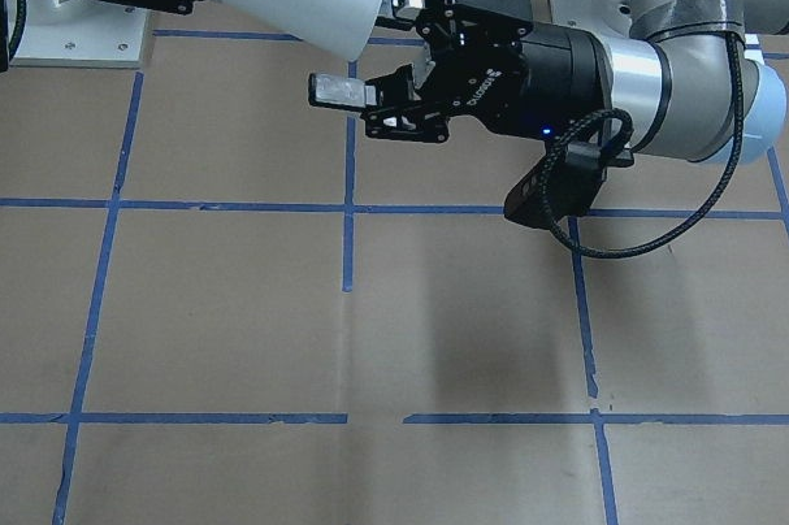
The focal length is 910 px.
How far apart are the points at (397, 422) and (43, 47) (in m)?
0.609
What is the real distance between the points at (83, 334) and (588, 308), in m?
0.502
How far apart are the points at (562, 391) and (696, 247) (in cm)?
23.1
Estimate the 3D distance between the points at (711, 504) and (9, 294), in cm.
70.6
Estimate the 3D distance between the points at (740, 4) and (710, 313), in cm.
37.5
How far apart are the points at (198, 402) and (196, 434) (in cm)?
3.3
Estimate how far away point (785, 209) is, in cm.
99.4
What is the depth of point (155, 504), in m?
0.804
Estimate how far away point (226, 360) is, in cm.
87.4
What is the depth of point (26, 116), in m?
1.007
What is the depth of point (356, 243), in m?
0.949
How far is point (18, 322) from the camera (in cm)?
88.3
